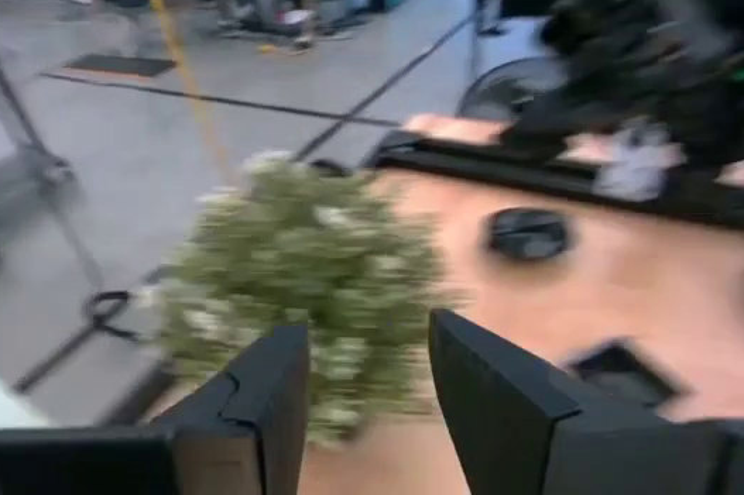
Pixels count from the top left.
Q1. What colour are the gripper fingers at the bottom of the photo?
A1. Dark grey or black

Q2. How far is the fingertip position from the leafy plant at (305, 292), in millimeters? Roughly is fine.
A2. 116 mm

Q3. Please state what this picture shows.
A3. The picture shows a blurry view from a gripper facing a bushy plant and some dark objects on a table.

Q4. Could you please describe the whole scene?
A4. Two dark gripper fingers point towards a bushy green plant with whitish parts, beside a light orange-tan tabletop holding a round dark object and a dark angular one. A black bar runs along the far part of the table, with dark equipment near it at the upper right. Beyond the table is a grey floor with dark lines and a yellow strip, and the image is blurred.

